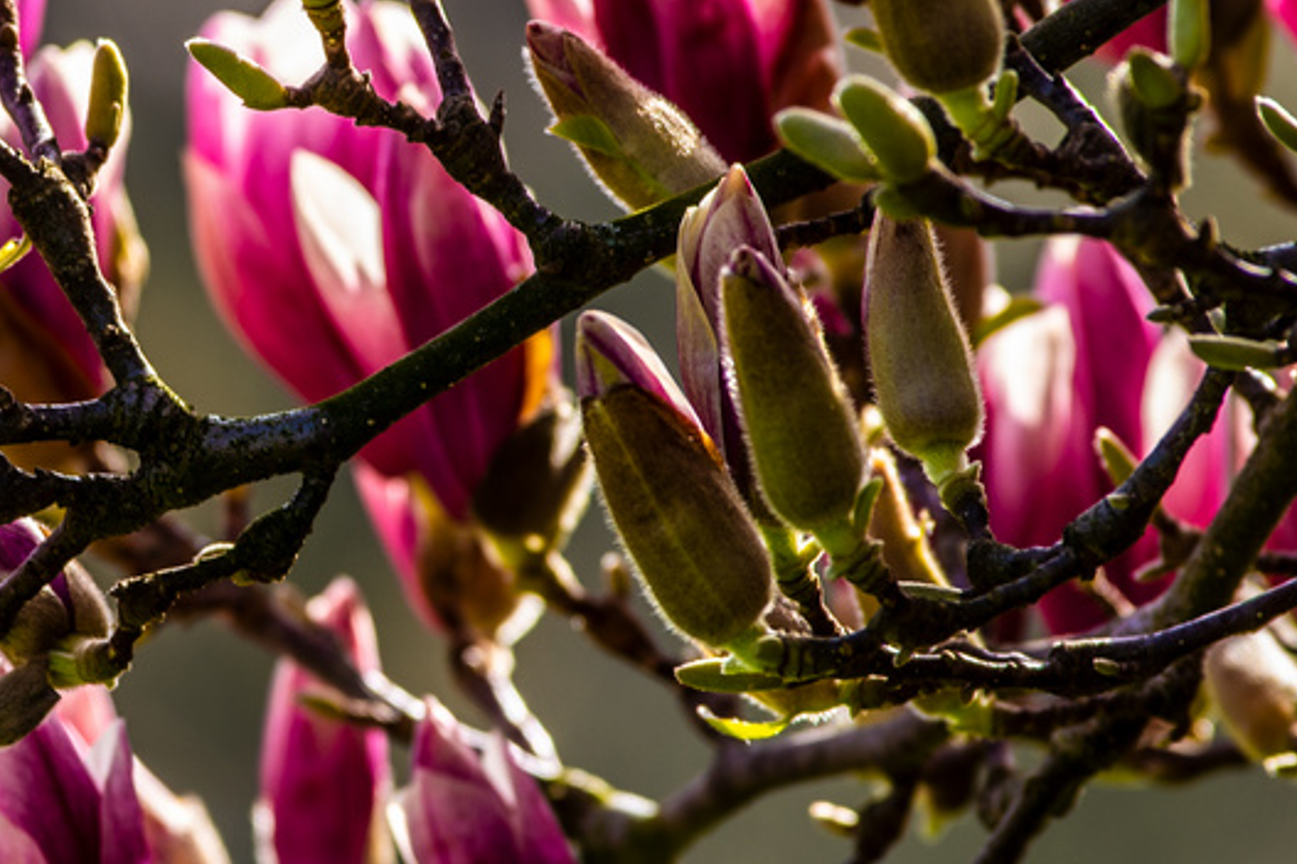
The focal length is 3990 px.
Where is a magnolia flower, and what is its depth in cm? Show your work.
Location: (363, 259)
Edges: (244, 20), (468, 515)
Apparent size = √((468 − 244)² + (515 − 20)²) = 543 px
Actual size ≈ 6.0 cm
Distance = focal length × actual size ÷ apparent size = 3990 × 6.0 ÷ 543 = 44.1 cm
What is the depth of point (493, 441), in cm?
44.8
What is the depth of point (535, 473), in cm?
44.7
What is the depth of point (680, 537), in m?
0.342
